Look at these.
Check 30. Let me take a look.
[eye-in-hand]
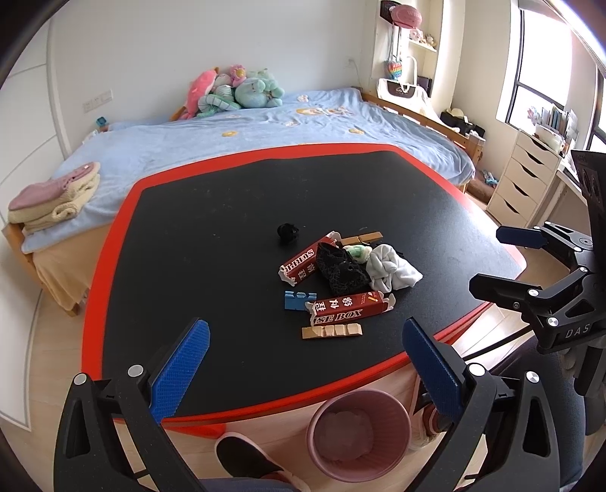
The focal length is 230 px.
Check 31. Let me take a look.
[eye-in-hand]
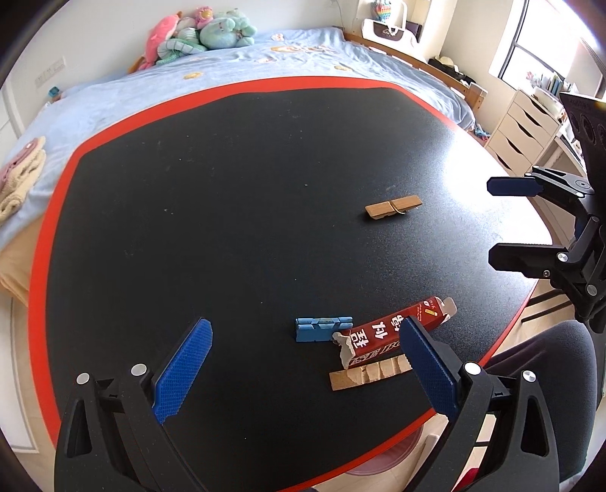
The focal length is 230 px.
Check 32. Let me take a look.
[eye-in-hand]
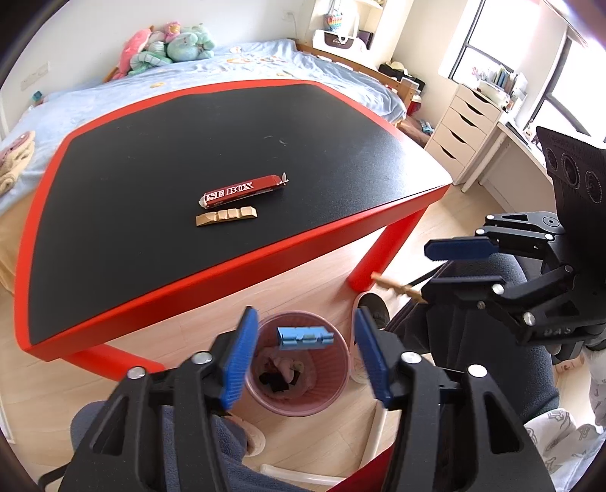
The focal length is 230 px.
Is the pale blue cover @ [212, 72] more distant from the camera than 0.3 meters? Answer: yes
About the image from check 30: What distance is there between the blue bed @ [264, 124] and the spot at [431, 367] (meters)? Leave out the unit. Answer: 1.047
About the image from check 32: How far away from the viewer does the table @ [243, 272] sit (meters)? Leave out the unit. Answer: 0.201
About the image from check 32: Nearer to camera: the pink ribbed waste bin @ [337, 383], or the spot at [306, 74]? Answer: pink ribbed waste bin @ [337, 383]
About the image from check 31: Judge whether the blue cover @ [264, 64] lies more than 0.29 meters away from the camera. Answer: yes
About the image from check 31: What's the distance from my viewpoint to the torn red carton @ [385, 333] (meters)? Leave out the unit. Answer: 0.130
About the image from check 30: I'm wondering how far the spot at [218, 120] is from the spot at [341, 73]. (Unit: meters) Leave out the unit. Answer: 1.022
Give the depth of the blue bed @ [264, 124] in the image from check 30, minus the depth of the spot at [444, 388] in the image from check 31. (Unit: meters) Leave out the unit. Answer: 0.829
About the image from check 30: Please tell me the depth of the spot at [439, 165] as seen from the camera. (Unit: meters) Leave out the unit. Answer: 0.739
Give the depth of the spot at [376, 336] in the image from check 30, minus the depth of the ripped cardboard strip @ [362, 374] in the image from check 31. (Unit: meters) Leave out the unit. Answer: 0.092
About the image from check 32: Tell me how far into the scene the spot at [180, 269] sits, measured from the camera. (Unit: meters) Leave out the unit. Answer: 0.177
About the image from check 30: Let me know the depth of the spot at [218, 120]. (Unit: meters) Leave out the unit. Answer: 0.981
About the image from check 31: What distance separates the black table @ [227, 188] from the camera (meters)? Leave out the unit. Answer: 0.193
